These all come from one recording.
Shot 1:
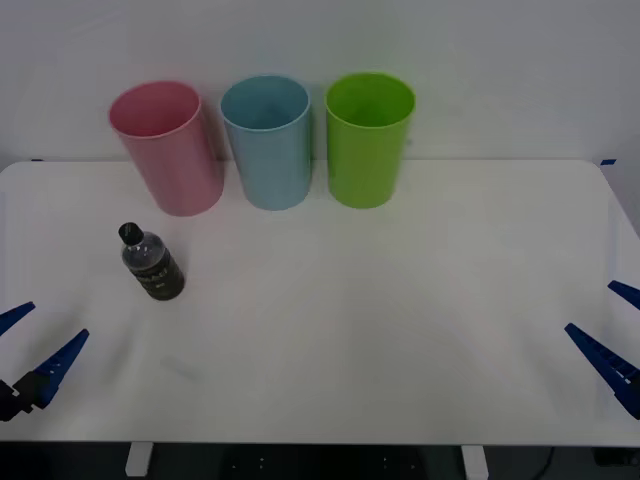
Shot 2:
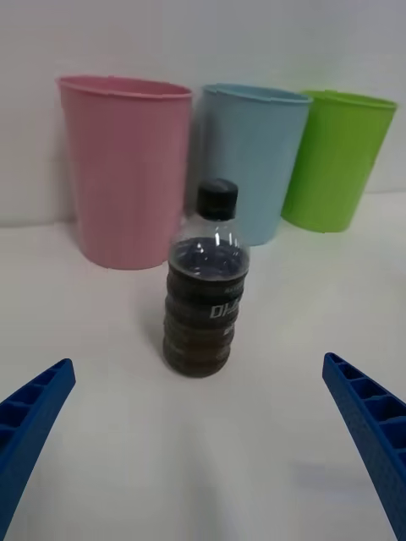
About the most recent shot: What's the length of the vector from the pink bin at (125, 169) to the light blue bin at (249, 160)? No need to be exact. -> 18 cm
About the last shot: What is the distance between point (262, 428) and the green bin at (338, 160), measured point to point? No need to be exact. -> 45 cm
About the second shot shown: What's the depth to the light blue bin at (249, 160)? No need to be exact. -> 47 cm
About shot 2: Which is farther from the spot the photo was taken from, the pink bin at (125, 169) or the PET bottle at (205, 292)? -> the pink bin
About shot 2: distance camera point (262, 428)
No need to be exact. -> 28 cm
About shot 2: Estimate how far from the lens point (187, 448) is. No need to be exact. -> 26 cm
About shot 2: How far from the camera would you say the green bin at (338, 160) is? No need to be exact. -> 55 cm
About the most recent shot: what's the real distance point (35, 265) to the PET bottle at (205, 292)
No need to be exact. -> 31 cm
